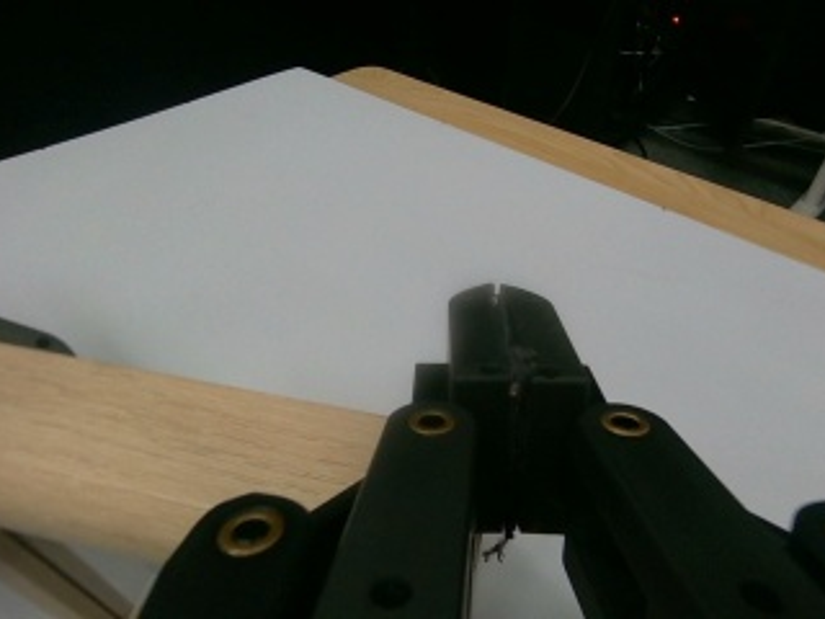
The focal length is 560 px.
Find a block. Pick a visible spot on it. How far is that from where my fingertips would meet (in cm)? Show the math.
Where the fingertips would meet: pixel (484, 341), depth ≈ 11.2 cm
Block: pixel (88, 437), depth ≈ 10.7 cm
Ahead = object depth - fingertip depth = 10.7 - 11.2 = -0.5 cm
Right of the fingertips ≈ -7.6 cm
Down from the fingertips ≈ 1.8 cm
Total distance = √(ahead² + right² + down²) = √((-0.5)² + (-7.6)² + 1.8²) = 7.8 cm
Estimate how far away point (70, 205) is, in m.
0.38
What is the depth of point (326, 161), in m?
0.43
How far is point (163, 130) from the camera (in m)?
0.47
